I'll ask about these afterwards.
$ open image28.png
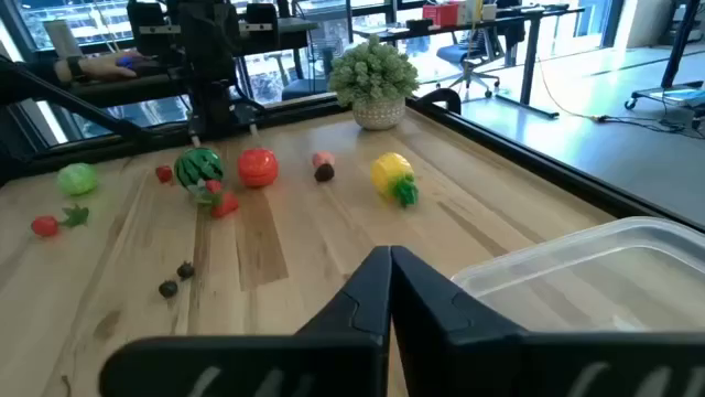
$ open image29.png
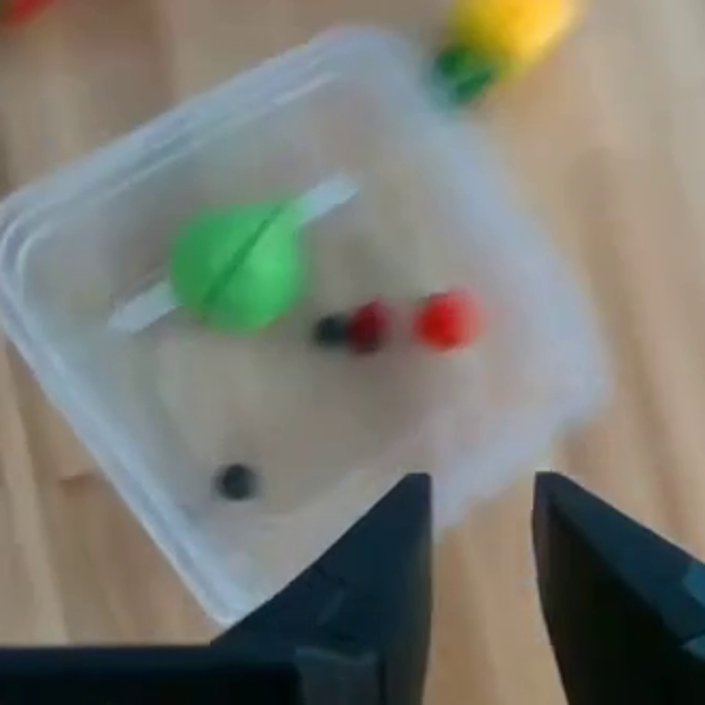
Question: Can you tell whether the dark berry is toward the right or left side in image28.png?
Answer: left

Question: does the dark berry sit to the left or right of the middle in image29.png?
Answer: left

